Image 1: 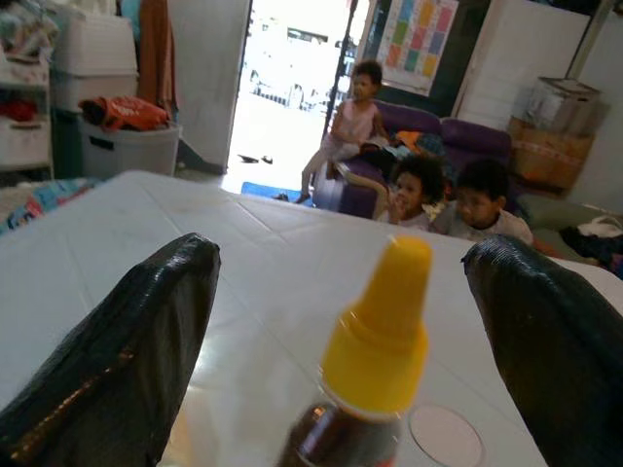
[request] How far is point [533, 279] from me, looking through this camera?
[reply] The depth at point [533, 279] is 7.5 centimetres.
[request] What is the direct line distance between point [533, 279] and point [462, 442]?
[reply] Point [533, 279] and point [462, 442] sit about 22.4 centimetres from each other.
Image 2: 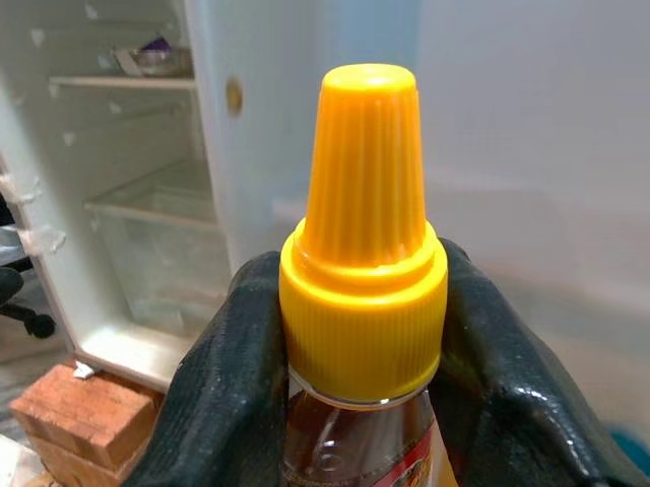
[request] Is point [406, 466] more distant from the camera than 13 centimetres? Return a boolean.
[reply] False
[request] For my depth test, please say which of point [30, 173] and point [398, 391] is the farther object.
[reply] Measured from the camera, the farther of point [30, 173] and point [398, 391] is point [30, 173].
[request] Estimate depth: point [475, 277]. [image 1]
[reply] The depth at point [475, 277] is 9.7 centimetres.
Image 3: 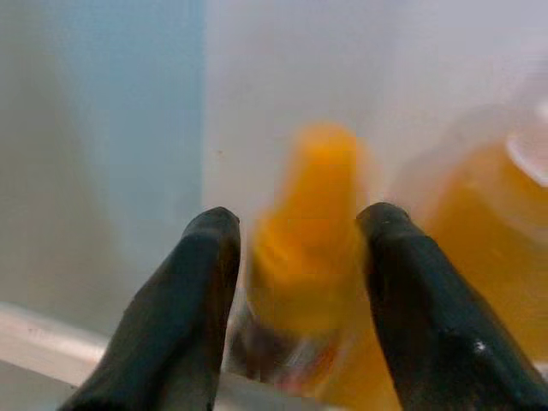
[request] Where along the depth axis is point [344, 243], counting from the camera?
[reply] Point [344, 243] has a depth from the camera of 8.6 centimetres.
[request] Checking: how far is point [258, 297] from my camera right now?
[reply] In camera coordinates, point [258, 297] has a depth of 8.6 centimetres.
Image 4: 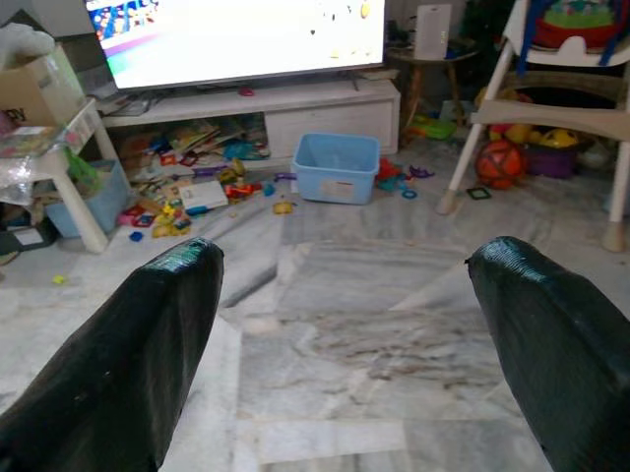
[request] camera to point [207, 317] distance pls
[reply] The distance from the camera to point [207, 317] is 9.6 centimetres.
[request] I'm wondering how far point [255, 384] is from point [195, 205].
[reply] Point [195, 205] and point [255, 384] sit about 81.1 centimetres from each other.
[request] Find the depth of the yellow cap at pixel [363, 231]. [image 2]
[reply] The range from the camera to the yellow cap at pixel [363, 231] is 5.9 centimetres.
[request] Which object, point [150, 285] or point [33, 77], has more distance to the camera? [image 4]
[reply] Seen from the camera, of point [150, 285] and point [33, 77] the further one is point [33, 77].
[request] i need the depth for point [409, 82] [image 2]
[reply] From the lens, point [409, 82] is about 5.8 centimetres away.
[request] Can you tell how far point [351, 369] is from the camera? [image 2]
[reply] Measured from the camera, point [351, 369] is 6.3 centimetres away.
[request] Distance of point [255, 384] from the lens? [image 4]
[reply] The range from the camera to point [255, 384] is 97.3 centimetres.
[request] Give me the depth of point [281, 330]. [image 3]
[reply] Along the camera's viewing axis, point [281, 330] is 8.8 centimetres out.
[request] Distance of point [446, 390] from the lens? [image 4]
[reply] Along the camera's viewing axis, point [446, 390] is 92.4 centimetres out.
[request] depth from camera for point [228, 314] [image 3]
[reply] Measured from the camera, point [228, 314] is 7.5 centimetres away.
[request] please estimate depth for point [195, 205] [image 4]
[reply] From where the picture was taken, point [195, 205] is about 154.8 centimetres away.
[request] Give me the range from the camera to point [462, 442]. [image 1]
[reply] Looking through the camera, point [462, 442] is about 25.1 centimetres away.
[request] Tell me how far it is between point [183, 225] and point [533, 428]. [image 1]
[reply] Taking depth into account, point [183, 225] and point [533, 428] are 43.3 centimetres apart.
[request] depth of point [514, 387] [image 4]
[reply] The depth of point [514, 387] is 8.8 centimetres.
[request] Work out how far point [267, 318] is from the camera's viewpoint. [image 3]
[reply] Along the camera's viewing axis, point [267, 318] is 8.7 centimetres out.
